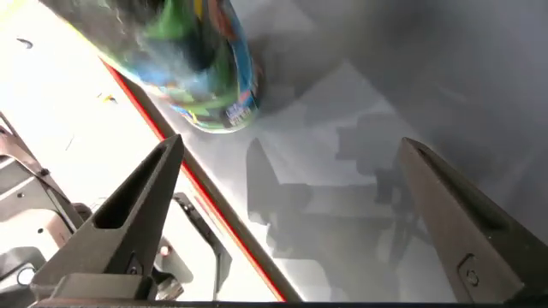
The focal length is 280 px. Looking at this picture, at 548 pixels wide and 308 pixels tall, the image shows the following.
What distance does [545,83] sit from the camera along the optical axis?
0.193 metres

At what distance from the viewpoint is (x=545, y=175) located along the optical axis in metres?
0.179
